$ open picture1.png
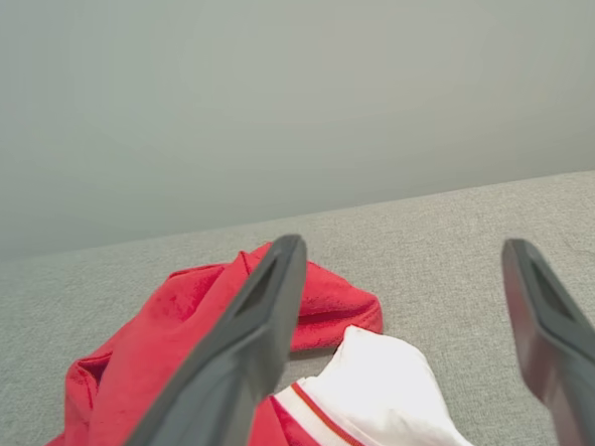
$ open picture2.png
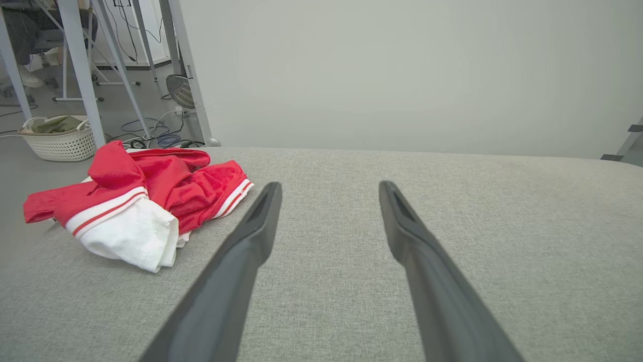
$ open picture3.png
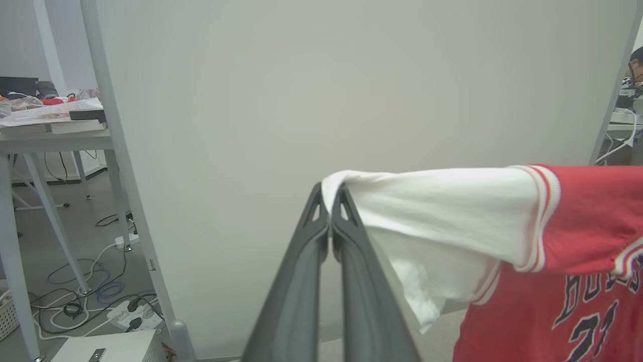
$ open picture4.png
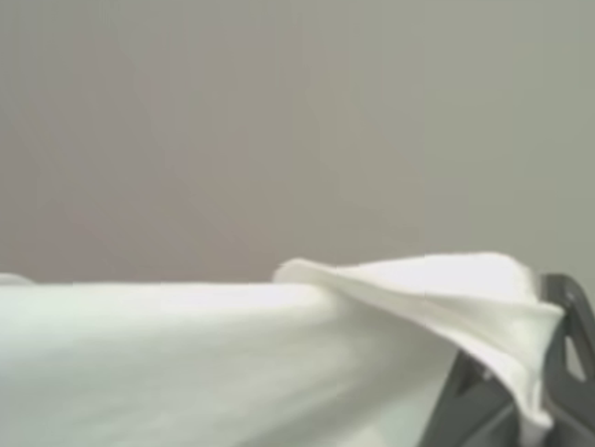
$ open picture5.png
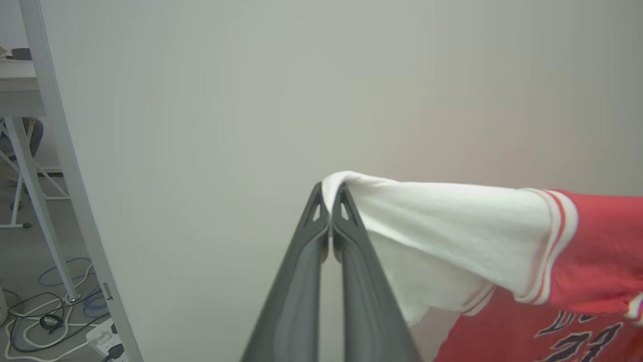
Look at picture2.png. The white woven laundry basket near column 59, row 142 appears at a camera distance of 99.8 centimetres.
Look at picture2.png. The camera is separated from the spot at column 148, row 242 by 23.1 centimetres.
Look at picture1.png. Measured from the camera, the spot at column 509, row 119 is 58.2 centimetres away.
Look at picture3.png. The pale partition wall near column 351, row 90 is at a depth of 51.5 centimetres.
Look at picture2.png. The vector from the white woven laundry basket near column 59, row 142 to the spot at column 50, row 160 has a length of 17.3 centimetres.
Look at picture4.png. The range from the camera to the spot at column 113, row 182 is 27.2 centimetres.
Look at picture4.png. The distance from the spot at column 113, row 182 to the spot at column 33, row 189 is 3.3 centimetres.
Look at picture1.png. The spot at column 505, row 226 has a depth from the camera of 38.5 centimetres.
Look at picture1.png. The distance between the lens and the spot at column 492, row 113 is 58.2 centimetres.
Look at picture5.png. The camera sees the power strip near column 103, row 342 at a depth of 69.6 centimetres.
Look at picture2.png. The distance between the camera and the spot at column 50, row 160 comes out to 107.4 centimetres.
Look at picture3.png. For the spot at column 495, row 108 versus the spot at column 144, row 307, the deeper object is the spot at column 144, row 307.
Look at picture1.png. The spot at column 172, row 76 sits 63.5 centimetres from the camera.
